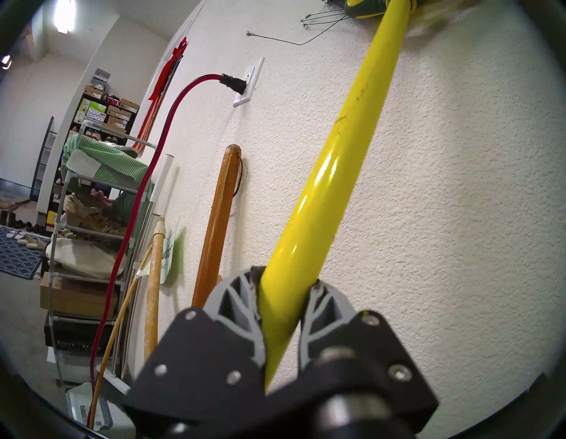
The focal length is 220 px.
- the spot at pixel column 156, row 400 z-depth: 4 centimeters.
- depth reading for the spot at pixel column 143, row 337: 56 centimeters.
- more distant of the spot at pixel column 376, row 145 / the spot at pixel column 279, row 223: The spot at pixel column 279, row 223.
